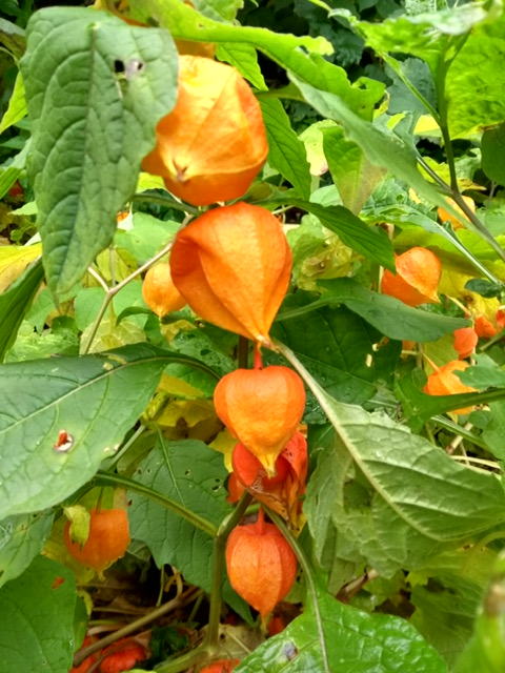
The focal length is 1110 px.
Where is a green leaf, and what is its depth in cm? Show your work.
Pixel: (91, 125)
Endpoints: (67, 289), (105, 14)
Size in the image = √((105 − 67)² + (289 − 14)²) = 278 px
Real size ≈ 9.2 cm
Distance from the camera = focal length × real size ÷ size in the image = 1110 × 9.2 ÷ 278 = 36.7 cm
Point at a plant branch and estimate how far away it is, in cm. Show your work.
Pixel: (137, 624)
Endpoints: (74, 660), (200, 589)
Size in the image = √((200 − 74)² + (660 − 589)²) = 145 px
Real size ≈ 8.2 cm
Distance from the camera = focal length × real size ÷ size in the image = 1110 × 8.2 ÷ 145 = 62.8 cm
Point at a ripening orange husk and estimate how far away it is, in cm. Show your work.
Pixel: (209, 135)
Endpoints: (201, 205), (218, 62)
Size in the image = √((218 − 201)² + (205 − 62)²) = 144 px
Real size ≈ 4.9 cm
Distance from the camera = focal length × real size ÷ size in the image = 1110 × 4.9 ÷ 144 = 37.8 cm
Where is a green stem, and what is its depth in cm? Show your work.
Pixel: (220, 569)
Endpoints: (207, 647), (245, 493)
Size in the image = √((245 − 207)² + (647 − 493)²) = 159 px
Real size ≈ 7.3 cm
Distance from the camera = focal length × real size ÷ size in the image = 1110 × 7.3 ÷ 159 = 51.0 cm
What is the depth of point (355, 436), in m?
0.445
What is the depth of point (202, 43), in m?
0.410
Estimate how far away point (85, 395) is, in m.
0.451
